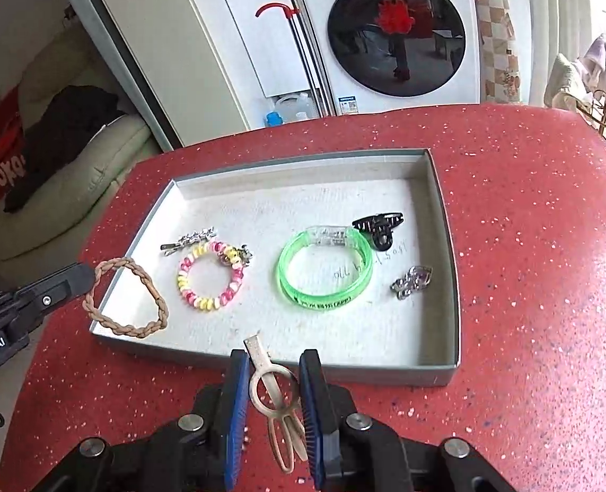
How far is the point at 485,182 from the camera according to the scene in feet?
0.957

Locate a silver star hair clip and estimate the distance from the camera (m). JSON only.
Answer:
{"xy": [188, 239], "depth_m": 0.322}

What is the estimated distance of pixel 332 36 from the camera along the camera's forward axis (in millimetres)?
986

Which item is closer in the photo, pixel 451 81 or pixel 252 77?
pixel 451 81

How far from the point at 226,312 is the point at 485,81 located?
1.349 meters

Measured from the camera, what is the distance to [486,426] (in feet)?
0.514

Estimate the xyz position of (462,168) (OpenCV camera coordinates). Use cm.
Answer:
(17.0, -8.5, 31.2)

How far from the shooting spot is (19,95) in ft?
3.549

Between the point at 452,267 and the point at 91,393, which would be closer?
the point at 452,267

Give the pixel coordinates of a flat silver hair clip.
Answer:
(275, 394)

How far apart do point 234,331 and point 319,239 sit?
0.104 metres

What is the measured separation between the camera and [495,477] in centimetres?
4.8

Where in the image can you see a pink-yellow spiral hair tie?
[209,280]

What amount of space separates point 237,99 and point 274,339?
0.915m

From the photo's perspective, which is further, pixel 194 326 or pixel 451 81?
pixel 451 81

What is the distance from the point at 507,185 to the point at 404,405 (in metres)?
0.241

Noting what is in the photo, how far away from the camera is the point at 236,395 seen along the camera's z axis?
0.082 meters

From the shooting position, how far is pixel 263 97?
1253mm

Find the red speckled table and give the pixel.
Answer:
(572,288)

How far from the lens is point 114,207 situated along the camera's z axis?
1.483 ft

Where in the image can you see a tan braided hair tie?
(127, 299)

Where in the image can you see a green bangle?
(326, 270)

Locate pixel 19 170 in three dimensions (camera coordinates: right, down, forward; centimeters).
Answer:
(-162.2, -50.5, 132.9)
